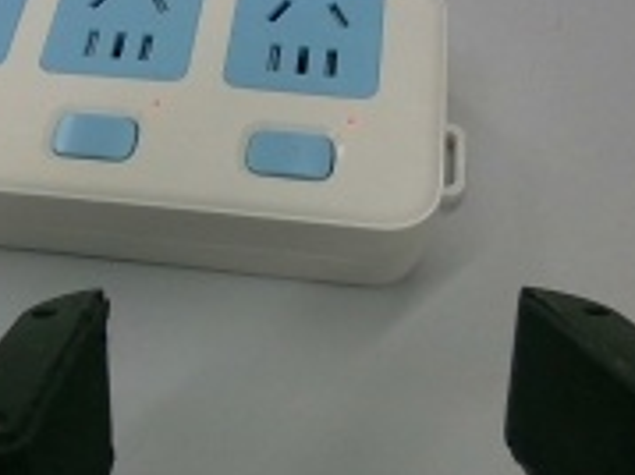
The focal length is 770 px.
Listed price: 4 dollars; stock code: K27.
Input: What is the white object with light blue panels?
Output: A power strip
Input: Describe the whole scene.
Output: A white power strip with light blue socket panels and blue switches lies on a plain grey surface, running off the left and top of the view. Two dark gripper fingers reach in at the lower left and lower right corners.
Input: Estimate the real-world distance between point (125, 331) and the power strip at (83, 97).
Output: Point (125, 331) and the power strip at (83, 97) sit about 2.1 in from each other.
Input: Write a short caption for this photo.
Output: A white and blue power strip lies on a plain grey surface in front of a robot gripper.
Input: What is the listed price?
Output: 4 dollars
